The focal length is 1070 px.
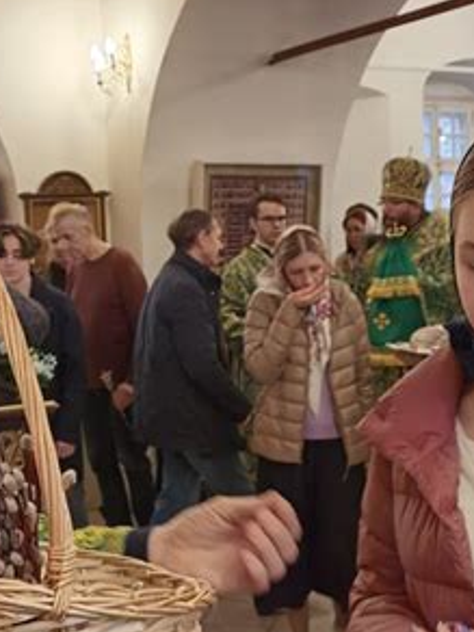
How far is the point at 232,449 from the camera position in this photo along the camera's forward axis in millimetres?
4433

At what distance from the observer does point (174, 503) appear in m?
4.55

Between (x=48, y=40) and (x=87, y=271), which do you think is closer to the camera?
(x=87, y=271)

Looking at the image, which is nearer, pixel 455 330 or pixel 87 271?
pixel 455 330

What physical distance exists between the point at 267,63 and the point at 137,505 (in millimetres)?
3173

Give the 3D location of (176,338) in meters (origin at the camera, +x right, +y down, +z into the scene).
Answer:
(-0.24, 0.09, 4.32)

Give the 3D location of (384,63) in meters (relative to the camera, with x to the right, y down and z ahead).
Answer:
(1.66, -2.85, 12.05)

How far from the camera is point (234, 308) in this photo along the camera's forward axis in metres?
5.11

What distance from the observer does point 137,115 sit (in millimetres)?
7389

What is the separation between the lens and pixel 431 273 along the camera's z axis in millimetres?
4525

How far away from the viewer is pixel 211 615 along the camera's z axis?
4.75 metres

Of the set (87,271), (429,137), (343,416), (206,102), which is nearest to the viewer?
(343,416)

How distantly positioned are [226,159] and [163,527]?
6.26 metres

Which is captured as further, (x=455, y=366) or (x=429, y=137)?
(x=429, y=137)

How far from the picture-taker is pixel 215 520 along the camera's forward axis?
1.21m

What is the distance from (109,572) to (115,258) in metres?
4.66

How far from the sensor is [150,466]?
18.5 feet

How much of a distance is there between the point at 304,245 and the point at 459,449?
2.59 meters

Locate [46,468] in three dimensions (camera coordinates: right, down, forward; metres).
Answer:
(-0.17, 0.14, 0.97)

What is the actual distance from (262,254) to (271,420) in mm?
1315

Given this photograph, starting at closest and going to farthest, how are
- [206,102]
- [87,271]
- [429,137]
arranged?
[87,271] → [206,102] → [429,137]

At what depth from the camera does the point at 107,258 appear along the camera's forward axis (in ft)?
18.8

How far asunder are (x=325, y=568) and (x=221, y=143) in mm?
3956
